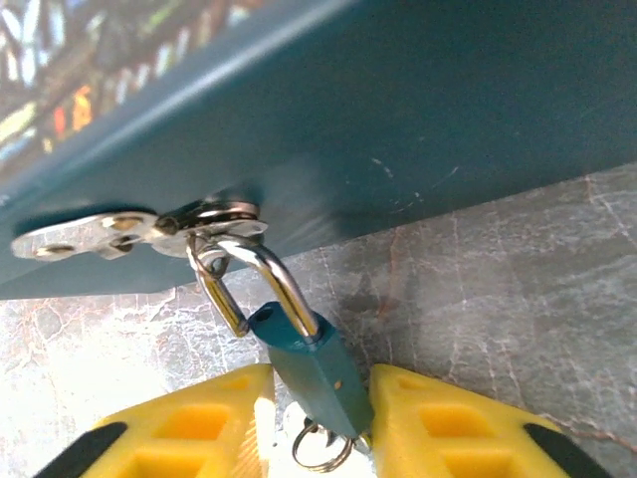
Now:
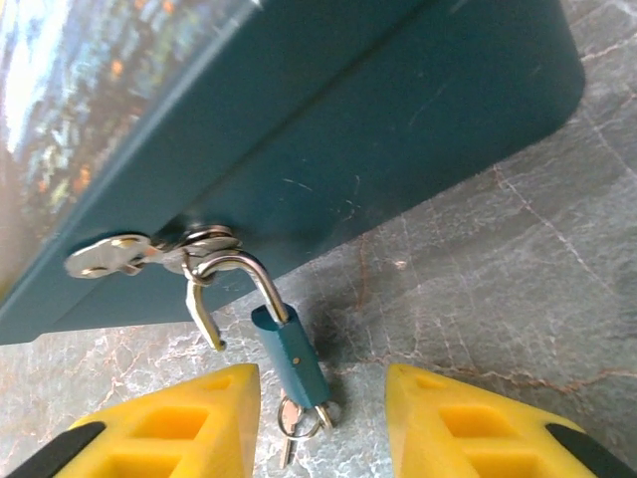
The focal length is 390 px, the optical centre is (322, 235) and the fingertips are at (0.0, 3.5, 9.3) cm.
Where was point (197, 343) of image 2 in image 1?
[152, 319]
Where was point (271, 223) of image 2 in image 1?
[312, 206]
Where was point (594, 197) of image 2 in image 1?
out of view
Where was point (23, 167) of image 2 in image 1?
out of view
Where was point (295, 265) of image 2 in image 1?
[300, 250]
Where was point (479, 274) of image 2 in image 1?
[546, 300]
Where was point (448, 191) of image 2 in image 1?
[520, 196]
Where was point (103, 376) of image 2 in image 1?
[16, 339]
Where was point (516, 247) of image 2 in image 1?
[601, 277]
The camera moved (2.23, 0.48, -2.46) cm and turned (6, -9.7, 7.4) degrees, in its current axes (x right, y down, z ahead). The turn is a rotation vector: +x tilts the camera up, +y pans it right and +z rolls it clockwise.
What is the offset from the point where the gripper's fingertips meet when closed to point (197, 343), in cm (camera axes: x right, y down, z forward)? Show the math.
Same point in image 1: (152, 319)
Lens distortion: small
Corrected for the turn = (152, 319) rotated by (-6, 9.7, -7.4) degrees = (236, 374)
Parallax in x = 236 − 197 = 39 px
Pixels from centre = 236 − 322 = -86 px
Depth = (focal length × move right − pixels from centre × move ahead) / parallax = (390 × 2.23 − (-86) × (-2.46)) / 39 = (869.7 − 211.56) / 39 = 658.14 / 39 = 16.9 cm
Right of the camera = (x − centre x) × depth / focal length = (197 − 322) × 16.9 / 390 = -5.4 cm
Down from the camera = (y − centre y) × depth / focal length = (343 − 235) × 16.9 / 390 = 4.7 cm
Offset = (right, down, depth) − fingertips = (-5.4, 4.7, 16.9) − (0.0, 3.5, 9.3) = (-5.4, 1.2, 7.6) cm
Between the fingers? no
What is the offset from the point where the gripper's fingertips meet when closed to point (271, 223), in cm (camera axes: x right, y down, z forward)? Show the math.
Same point in image 1: (312, 206)
Lens distortion: small
Corrected for the turn = (312, 206) rotated by (-6, 9.7, -7.4) degrees = (377, 244)
Parallax in x = 377 − 271 = 106 px
Pixels from centre = 377 − 322 = 55 px
Depth = (focal length × move right − pixels from centre × move ahead) / parallax = (390 × 2.23 − 55 × (-2.46)) / 106 = (869.7 − (-135.3)) / 106 = 1005 / 106 = 9.5 cm
Right of the camera = (x − centre x) × depth / focal length = (271 − 322) × 9.5 / 390 = -1.2 cm
Down from the camera = (y − centre y) × depth / focal length = (223 − 235) × 9.5 / 390 = -0.3 cm
Offset = (right, down, depth) − fingertips = (-1.2, -0.3, 9.5) − (0.0, 3.5, 9.3) = (-1.2, -3.8, 0.2) cm
Between the fingers? no
